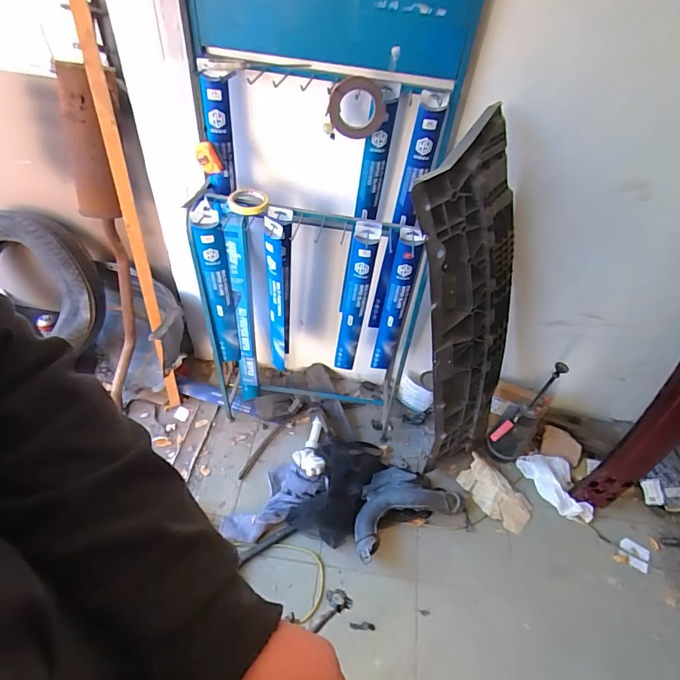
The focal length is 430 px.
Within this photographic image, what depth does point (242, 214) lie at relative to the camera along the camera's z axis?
1.026m

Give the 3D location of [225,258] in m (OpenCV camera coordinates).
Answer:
(-0.293, -0.208, 1.094)

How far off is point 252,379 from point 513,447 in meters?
0.966

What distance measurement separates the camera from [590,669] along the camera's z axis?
1.191m

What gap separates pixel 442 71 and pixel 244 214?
0.625 m

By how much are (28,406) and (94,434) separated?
0.045 m

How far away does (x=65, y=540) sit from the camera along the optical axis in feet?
0.899

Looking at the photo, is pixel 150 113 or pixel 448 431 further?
pixel 448 431

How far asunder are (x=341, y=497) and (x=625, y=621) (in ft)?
3.014

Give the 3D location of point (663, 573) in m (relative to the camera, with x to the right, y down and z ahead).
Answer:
(1.042, 0.752, 1.377)

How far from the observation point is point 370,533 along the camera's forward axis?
1.309m

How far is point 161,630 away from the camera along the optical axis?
0.269 metres

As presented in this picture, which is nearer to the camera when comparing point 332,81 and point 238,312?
point 332,81

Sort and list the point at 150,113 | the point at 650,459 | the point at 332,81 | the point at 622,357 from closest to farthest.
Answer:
the point at 332,81
the point at 150,113
the point at 650,459
the point at 622,357

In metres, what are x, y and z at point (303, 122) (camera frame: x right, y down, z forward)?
(-0.083, -0.497, 0.978)

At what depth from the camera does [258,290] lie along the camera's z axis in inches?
57.31

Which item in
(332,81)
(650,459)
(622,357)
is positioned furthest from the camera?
(622,357)

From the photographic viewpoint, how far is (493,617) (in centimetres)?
125.8

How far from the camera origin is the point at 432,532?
1399 millimetres

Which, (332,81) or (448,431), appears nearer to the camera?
(332,81)

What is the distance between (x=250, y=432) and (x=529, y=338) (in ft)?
3.445

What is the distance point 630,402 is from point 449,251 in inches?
44.96

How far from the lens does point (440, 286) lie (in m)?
1.057
